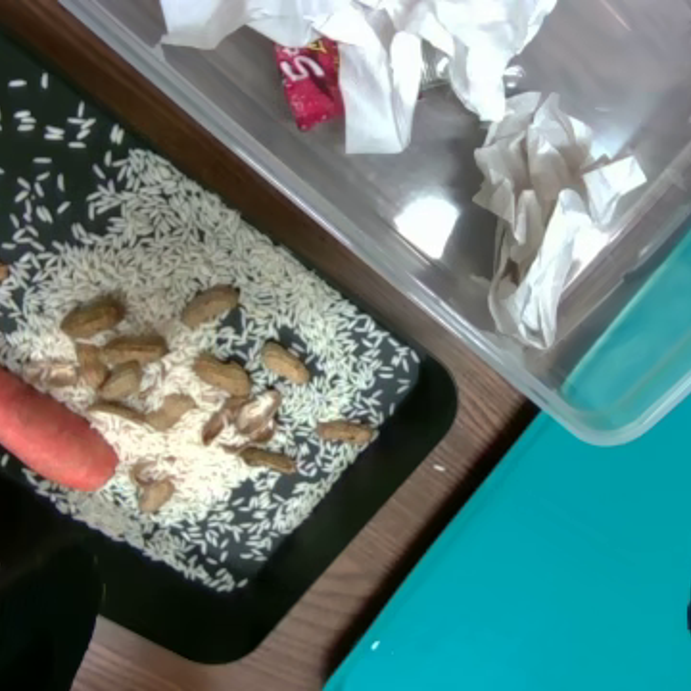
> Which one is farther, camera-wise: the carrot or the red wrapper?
The carrot.
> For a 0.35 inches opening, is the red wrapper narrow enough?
Nope.
